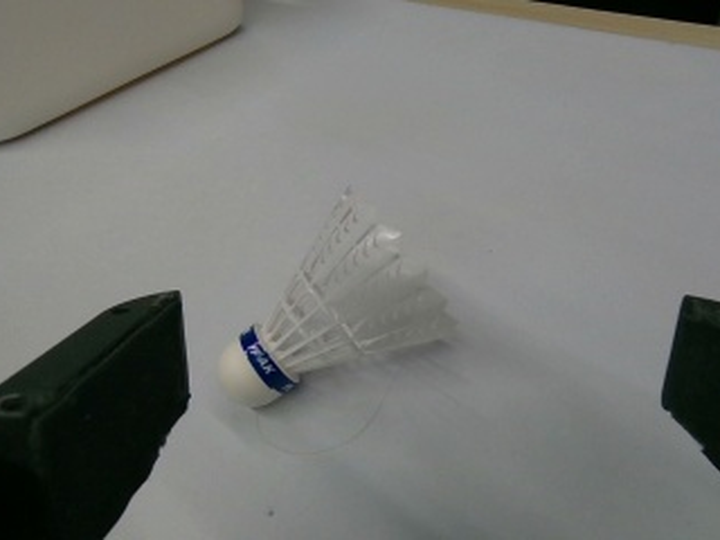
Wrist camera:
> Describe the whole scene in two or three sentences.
A white shuttlecock with a blue band lies on its side on a pale, smooth surface, between two dark gripper jaws that come in from the left and right edges. Part of a cream-coloured object with a rounded corner shows at the top left. A light tan strip runs along the edge of the surface at the top right, with a dark area beyond it.
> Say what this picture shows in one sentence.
The picture shows a white shuttlecock resting on a light surface between the open dark jaws of a gripper.
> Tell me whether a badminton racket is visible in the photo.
No, there is no badminton racket in view.
> How far is the spot at pixel [228, 86] away from the spot at pixel [264, 403] (cm)?
Best guess: 26.8 cm.
> Of the spot at pixel [361, 250] and the spot at pixel [228, 86], is the latter farther from the camera?
Yes.
> Find the depth of the shuttlecock at [334, 309]. Measure in cm.
It's 15.6 cm away.
